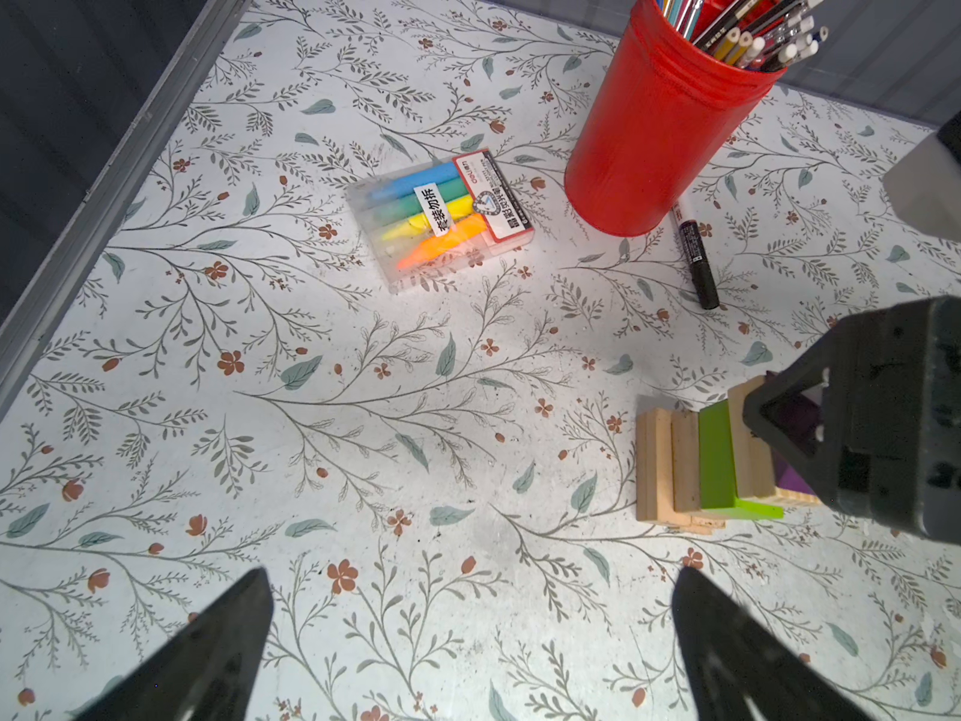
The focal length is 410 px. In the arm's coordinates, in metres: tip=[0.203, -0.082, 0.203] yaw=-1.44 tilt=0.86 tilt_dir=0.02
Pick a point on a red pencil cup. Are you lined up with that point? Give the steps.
Red pencil cup: pixel (673, 101)
Where the gripper would land, going straight down: (431, 559)
Gap right in the image ~ 0.150 m
Gap up in the image ~ 0.267 m
Image right, in the arm's axes = (cos(yaw), sin(yaw)) = (cos(-1.44), sin(-1.44)) = (0.130, -0.991)
Image up, in the arm's axes = (-sin(yaw), cos(yaw)) = (0.991, 0.130)
Move = gap right * image right + gap up * image up = 0.150 * (0.130, -0.991) + 0.267 * (0.991, 0.130) = (0.284, -0.114) m
New position = tip + move = (0.203, -0.082) + (0.284, -0.114) = (0.487, -0.196) m
Length of the move = sqrt(0.284**2 + (-0.114)**2) = 0.306 m
Lined up (within 0.02 m)? 0.306 >= 0.02, so no
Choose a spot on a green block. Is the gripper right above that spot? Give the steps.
Green block: pixel (721, 501)
Where the gripper would land, going straight down: (431, 559)
Gap right in the image ~ 0.161 m
Gap up in the image ~ 0.028 m
Image right, in the arm's axes = (cos(yaw), sin(yaw)) = (cos(-1.44), sin(-1.44)) = (0.130, -0.991)
Image up, in the arm's axes = (-sin(yaw), cos(yaw)) = (0.991, 0.130)
Move = gap right * image right + gap up * image up = 0.161 * (0.130, -0.991) + 0.028 * (0.991, 0.130) = (0.049, -0.156) m
New position = tip + move = (0.203, -0.082) + (0.049, -0.156) = (0.252, -0.238) m
Length of the move = sqrt(0.049**2 + (-0.156)**2) = 0.164 m
Lined up (within 0.02 m)? 0.164 >= 0.02, so no
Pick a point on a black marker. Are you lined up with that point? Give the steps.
Black marker: pixel (689, 229)
Where the gripper would land, going straight down: (431, 559)
Gap right in the image ~ 0.235 m
Gap up in the image ~ 0.264 m
Image right, in the arm's axes = (cos(yaw), sin(yaw)) = (cos(-1.44), sin(-1.44)) = (0.130, -0.991)
Image up, in the arm's axes = (-sin(yaw), cos(yaw)) = (0.991, 0.130)
Move = gap right * image right + gap up * image up = 0.235 * (0.130, -0.991) + 0.264 * (0.991, 0.130) = (0.292, -0.199) m
New position = tip + move = (0.203, -0.082) + (0.292, -0.199) = (0.495, -0.281) m
Length of the move = sqrt(0.292**2 + (-0.199)**2) = 0.353 m
Lined up (within 0.02 m)? 0.353 >= 0.02, so no
